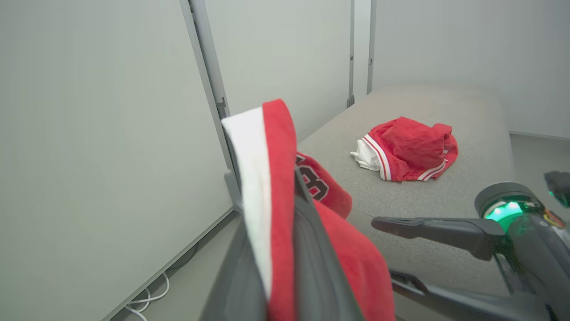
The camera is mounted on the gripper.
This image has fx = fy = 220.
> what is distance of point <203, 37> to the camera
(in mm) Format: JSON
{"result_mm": 652}
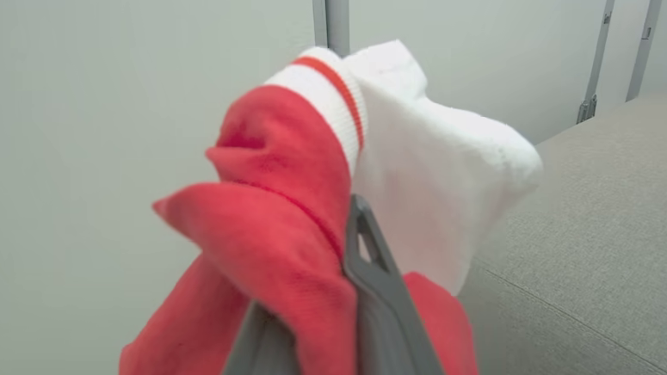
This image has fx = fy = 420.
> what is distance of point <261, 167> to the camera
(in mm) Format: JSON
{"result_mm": 77}
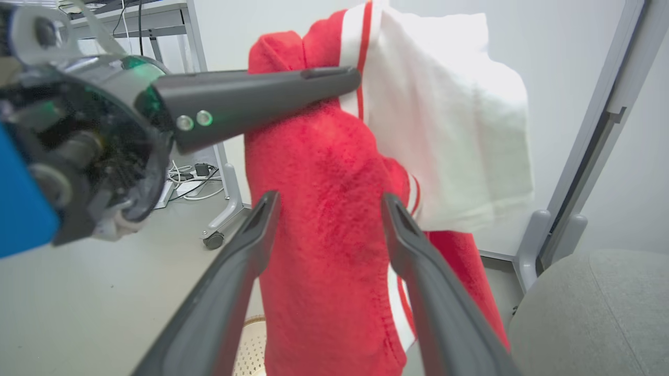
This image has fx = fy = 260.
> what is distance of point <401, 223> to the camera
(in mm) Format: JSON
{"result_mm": 84}
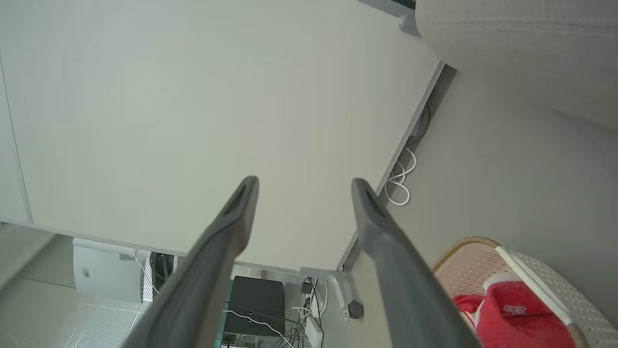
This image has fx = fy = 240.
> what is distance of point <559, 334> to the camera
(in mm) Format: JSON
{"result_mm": 276}
